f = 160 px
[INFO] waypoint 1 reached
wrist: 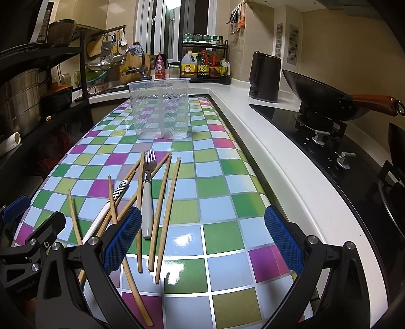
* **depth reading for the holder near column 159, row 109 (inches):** 14.0
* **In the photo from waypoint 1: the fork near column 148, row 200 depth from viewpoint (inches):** 8.5
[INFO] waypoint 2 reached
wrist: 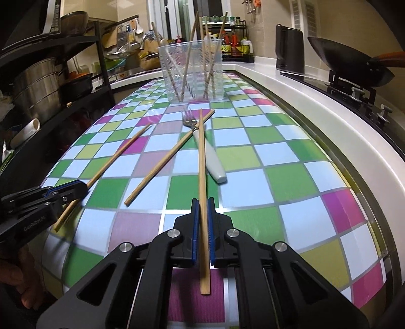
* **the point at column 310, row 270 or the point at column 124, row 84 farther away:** point at column 124, row 84
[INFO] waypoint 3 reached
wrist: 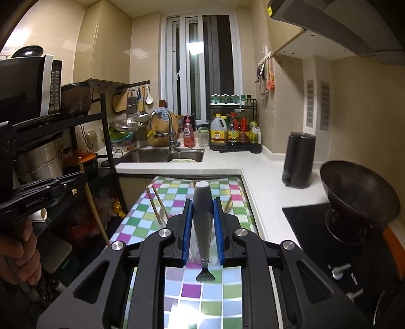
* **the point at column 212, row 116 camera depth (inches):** 49.8
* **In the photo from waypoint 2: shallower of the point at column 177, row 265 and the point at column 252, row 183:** point at column 177, row 265
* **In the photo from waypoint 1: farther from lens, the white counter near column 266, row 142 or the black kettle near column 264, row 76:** black kettle
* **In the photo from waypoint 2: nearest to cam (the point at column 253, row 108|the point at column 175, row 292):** point at column 175, row 292
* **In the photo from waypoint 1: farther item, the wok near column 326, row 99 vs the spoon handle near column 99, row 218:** wok
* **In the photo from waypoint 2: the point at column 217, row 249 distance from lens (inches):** 2.8
